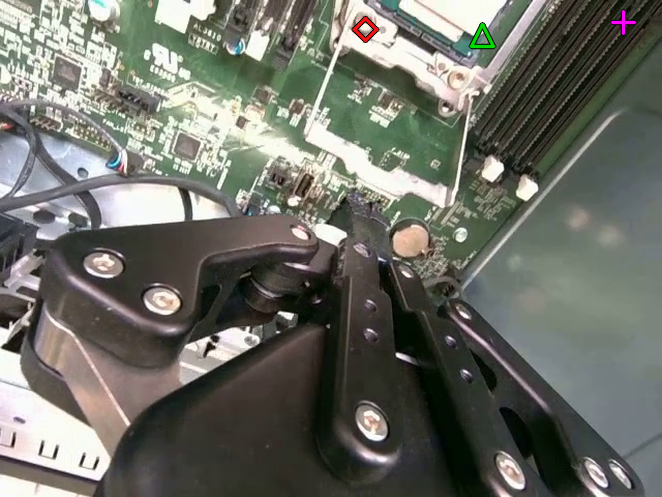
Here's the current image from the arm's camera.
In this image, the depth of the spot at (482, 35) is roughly 6.5 inches.
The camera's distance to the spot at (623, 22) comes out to 6.5 inches.
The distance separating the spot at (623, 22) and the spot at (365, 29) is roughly 4.2 inches.
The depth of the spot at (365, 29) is 6.4 inches.
